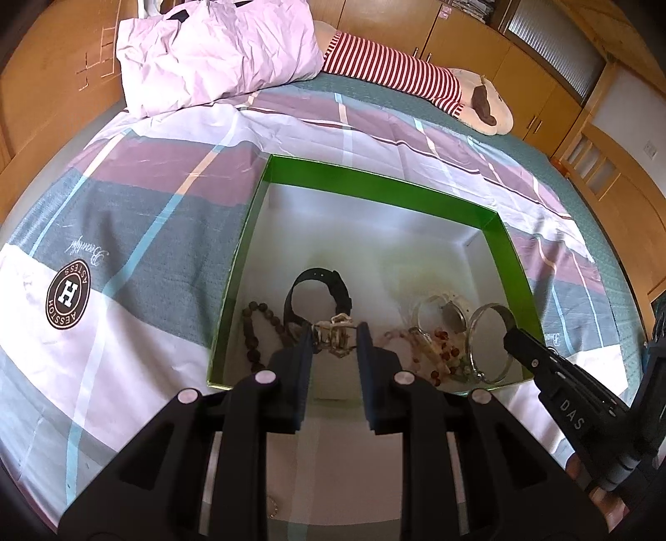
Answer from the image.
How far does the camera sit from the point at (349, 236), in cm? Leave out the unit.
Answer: 28.3
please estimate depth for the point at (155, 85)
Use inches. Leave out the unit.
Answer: 12.3
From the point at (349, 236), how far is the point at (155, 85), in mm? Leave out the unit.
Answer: 482
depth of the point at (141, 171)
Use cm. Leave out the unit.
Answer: 27.2
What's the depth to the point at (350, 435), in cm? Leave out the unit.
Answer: 16.9
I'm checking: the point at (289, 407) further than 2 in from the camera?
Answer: yep
